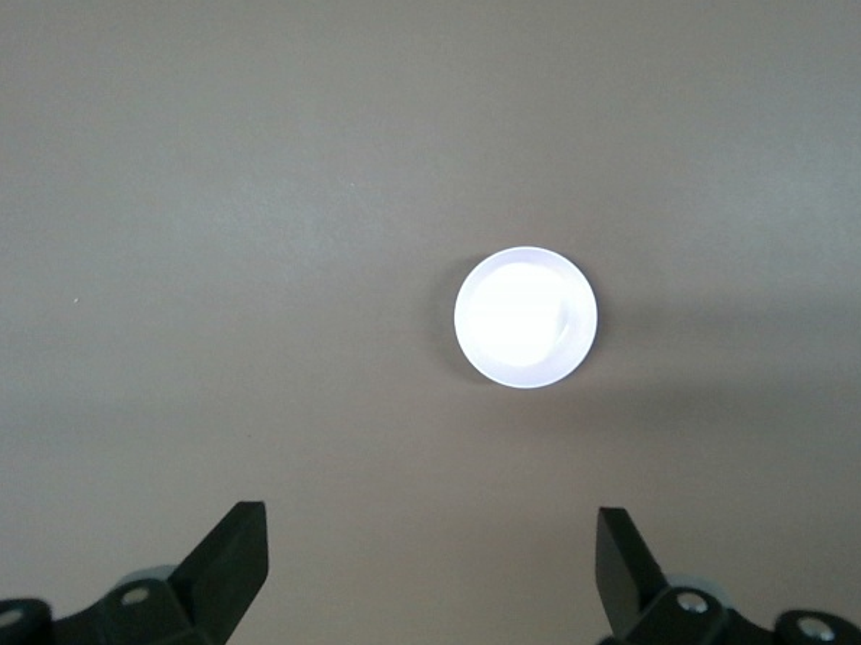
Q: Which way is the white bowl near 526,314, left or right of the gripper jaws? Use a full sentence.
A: To reach the white bowl near 526,314, the hand has to go right.
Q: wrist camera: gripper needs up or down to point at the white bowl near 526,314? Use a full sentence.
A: For pointing at the white bowl near 526,314, the required shift in the wrist image is up.
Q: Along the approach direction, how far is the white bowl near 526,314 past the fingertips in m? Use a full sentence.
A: Only counting the approach direction, the white bowl near 526,314 is forward of the fingertip plane by 0.349m.
